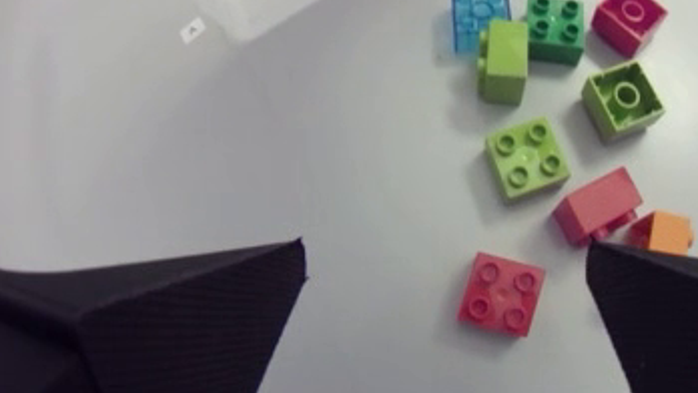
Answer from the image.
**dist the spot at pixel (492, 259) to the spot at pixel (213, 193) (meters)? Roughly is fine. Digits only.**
0.16

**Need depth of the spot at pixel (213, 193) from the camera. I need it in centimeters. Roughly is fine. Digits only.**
25

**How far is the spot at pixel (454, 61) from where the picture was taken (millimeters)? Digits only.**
235

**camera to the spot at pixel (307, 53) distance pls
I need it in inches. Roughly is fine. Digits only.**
10

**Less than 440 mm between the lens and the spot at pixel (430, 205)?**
Yep.

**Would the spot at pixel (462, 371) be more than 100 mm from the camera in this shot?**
Yep.

